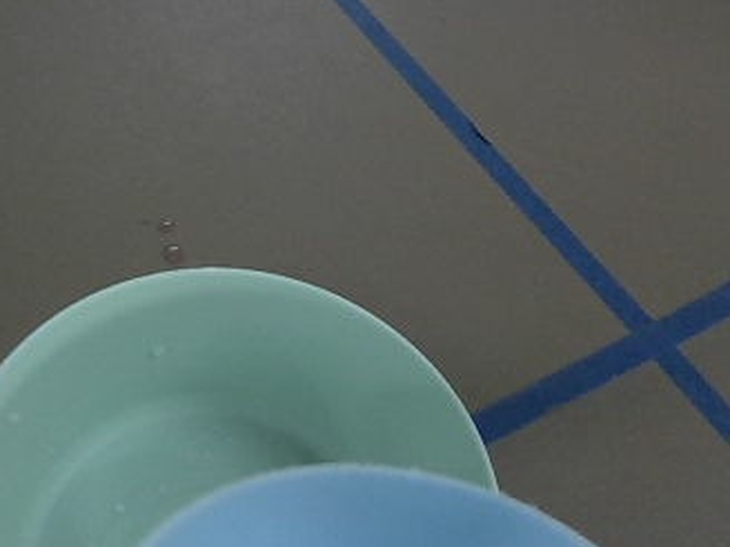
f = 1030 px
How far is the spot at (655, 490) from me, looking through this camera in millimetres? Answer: Somewhere near 298 mm.
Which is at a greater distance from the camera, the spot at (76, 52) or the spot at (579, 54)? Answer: The spot at (579, 54) is the more distant one.
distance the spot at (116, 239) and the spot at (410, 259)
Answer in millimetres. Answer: 93 mm or so.
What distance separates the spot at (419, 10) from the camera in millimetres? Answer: Depth: 409 mm.
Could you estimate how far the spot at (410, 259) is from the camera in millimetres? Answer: The camera is 330 mm from the spot at (410, 259).
